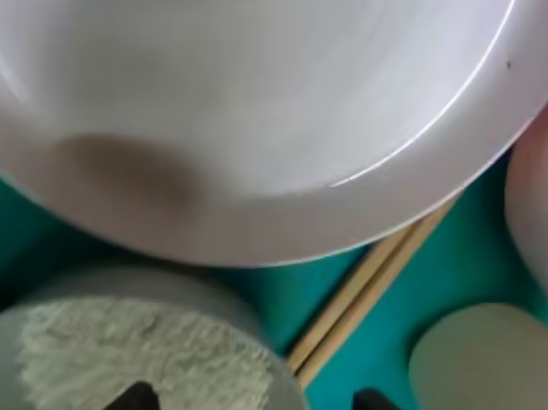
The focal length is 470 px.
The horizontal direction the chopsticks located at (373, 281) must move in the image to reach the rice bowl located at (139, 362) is left.
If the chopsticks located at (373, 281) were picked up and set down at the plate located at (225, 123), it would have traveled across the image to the left.
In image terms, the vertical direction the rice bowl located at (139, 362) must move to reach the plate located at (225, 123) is up.
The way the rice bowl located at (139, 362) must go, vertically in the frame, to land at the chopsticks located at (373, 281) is up.
